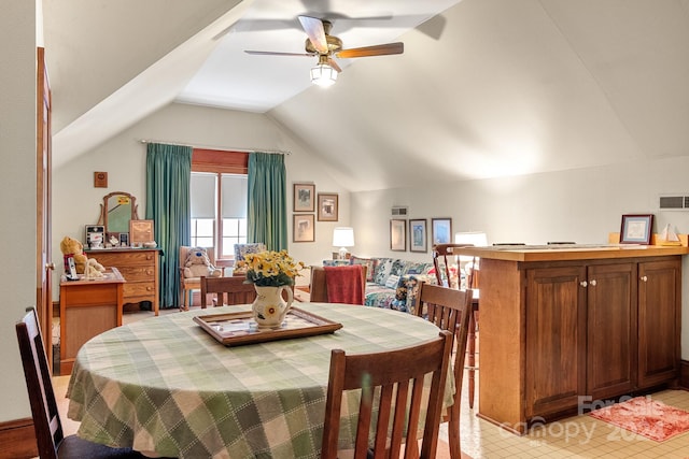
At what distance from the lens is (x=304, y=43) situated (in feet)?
15.3

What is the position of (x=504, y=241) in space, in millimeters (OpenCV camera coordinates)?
(1796, 133, 5398)

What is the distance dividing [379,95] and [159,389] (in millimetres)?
4631

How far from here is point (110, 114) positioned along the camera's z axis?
4535 mm

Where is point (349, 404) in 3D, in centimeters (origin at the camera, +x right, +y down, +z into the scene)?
(1, 51, 140)

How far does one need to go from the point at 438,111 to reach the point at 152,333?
3.94 metres

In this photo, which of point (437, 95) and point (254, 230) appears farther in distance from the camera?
point (254, 230)

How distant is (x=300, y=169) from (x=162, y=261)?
265cm

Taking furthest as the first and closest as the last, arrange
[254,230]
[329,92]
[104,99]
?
[254,230], [329,92], [104,99]

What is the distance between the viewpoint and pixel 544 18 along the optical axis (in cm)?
340

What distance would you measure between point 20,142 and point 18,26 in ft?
1.91

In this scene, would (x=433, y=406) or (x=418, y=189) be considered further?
(x=418, y=189)

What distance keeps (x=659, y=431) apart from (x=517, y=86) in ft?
9.04

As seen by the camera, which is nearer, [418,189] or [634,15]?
[634,15]

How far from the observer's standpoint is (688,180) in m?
3.57

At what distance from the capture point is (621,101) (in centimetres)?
359

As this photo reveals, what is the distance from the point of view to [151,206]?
6.77 m

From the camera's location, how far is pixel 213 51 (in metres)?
4.73

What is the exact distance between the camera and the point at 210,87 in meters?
6.17

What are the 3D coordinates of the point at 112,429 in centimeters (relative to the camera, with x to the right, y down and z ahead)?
(-66, 57, 136)

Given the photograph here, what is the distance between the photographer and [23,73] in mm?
2463

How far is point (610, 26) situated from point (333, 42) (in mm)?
2060

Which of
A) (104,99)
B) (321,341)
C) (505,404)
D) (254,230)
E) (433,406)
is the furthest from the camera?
(254,230)
